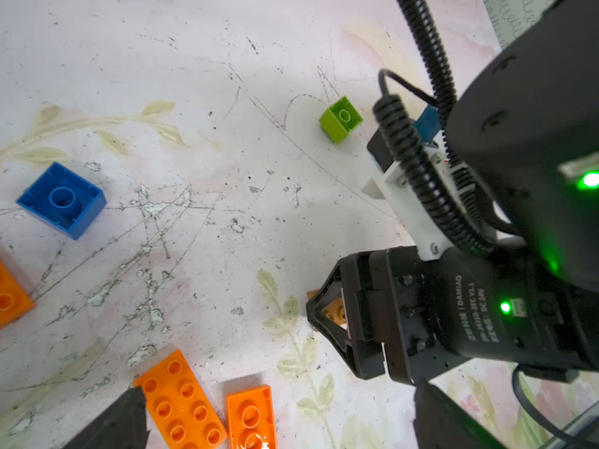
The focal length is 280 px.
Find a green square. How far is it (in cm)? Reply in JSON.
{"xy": [342, 117], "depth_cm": 29.6}
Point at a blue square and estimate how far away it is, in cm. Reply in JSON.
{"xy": [63, 199], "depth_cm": 17.8}
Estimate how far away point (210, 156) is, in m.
0.24
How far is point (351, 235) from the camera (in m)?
0.28
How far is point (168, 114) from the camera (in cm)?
23.6
